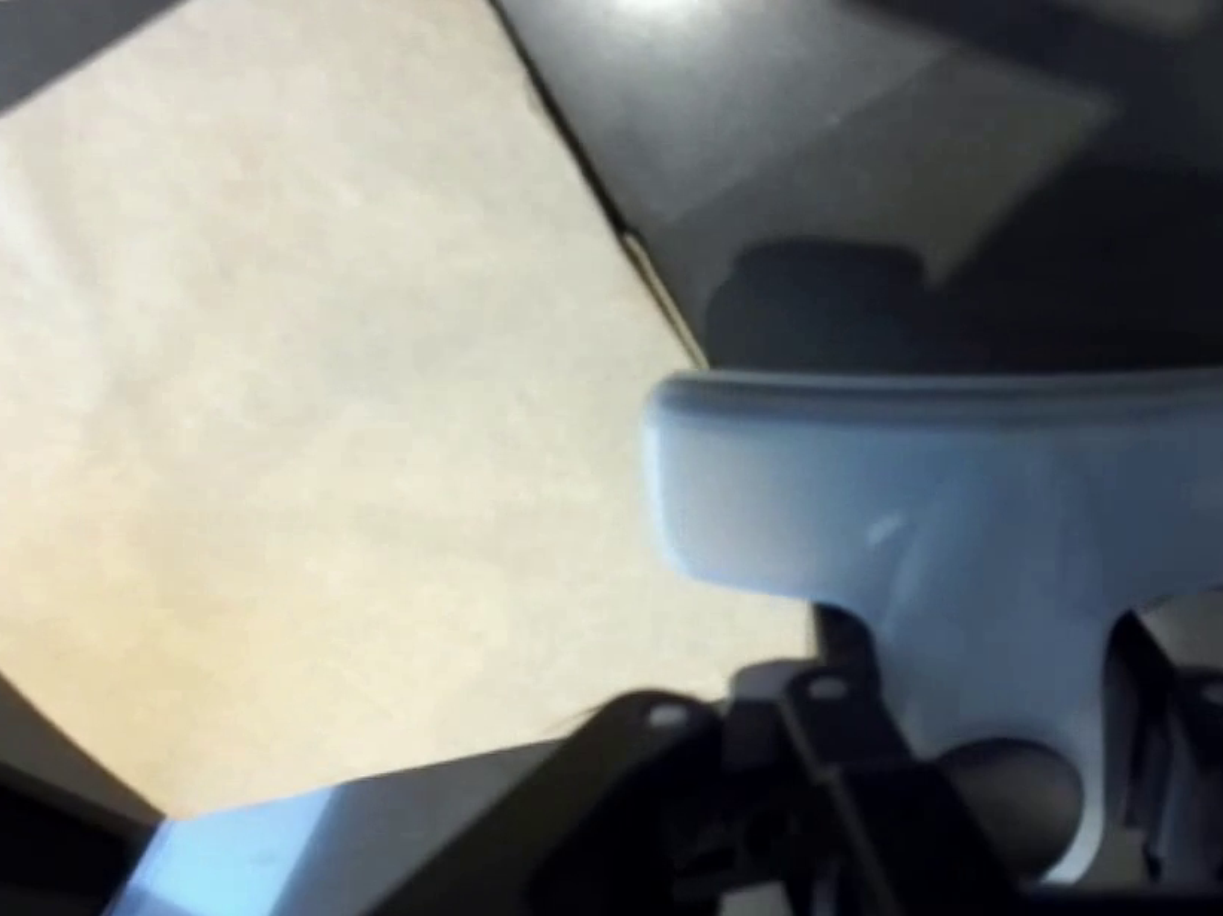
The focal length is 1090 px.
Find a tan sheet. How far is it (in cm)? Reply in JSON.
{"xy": [243, 336], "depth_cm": 16.7}
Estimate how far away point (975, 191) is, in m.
0.142
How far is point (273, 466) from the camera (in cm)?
18.2
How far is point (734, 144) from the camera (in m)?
0.142
